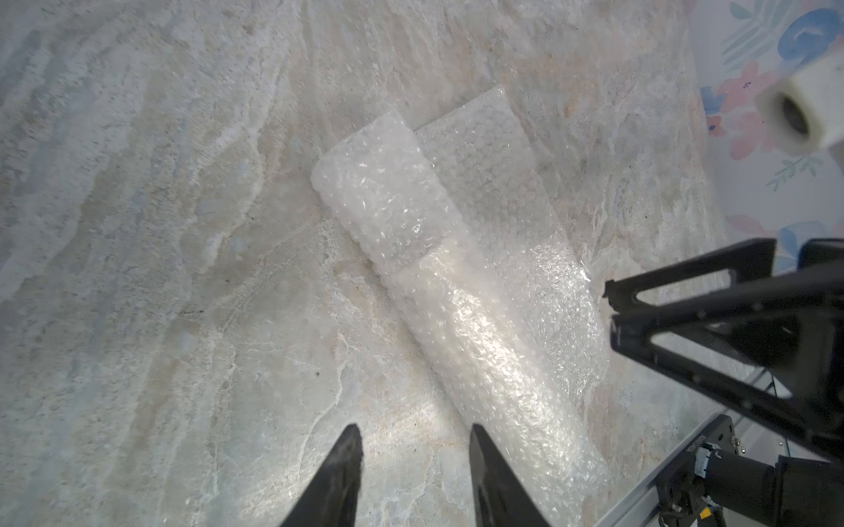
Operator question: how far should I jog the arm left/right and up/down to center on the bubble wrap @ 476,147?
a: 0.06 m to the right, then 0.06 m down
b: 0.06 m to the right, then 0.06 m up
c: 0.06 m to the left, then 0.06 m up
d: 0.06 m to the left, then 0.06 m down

b

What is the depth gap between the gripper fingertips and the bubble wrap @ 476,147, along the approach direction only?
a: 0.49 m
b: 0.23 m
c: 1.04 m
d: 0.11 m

b

